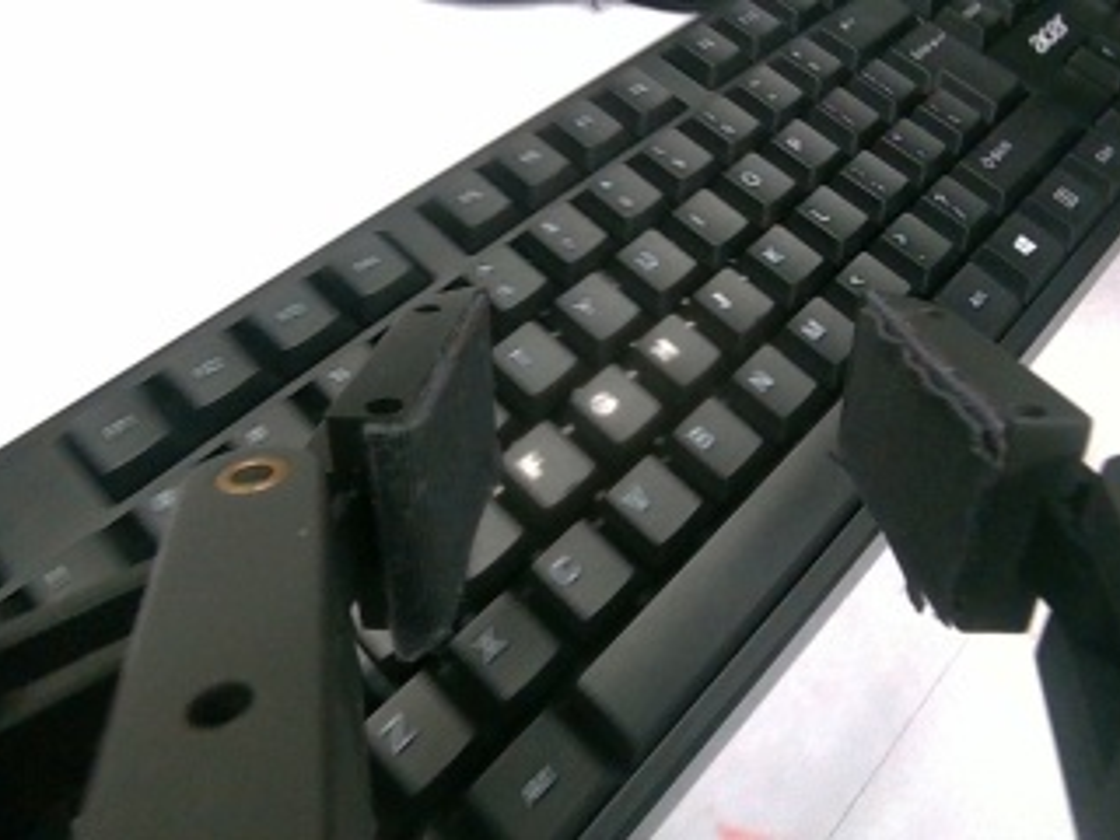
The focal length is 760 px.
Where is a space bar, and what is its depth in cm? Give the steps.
Pixel: (652, 670)
Endpoints: (698, 555), (762, 615)
Size in the image = √((762 − 698)² + (615 − 555)²) = 88 px
Actual size ≈ 1.6 cm
Distance from the camera = focal length × actual size ÷ size in the image = 760 × 1.6 ÷ 88 = 13.8 cm
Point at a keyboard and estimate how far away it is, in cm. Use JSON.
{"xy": [834, 148], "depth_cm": 19.3}
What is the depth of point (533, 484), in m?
0.142
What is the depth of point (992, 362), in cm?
9.1
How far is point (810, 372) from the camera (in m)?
0.165
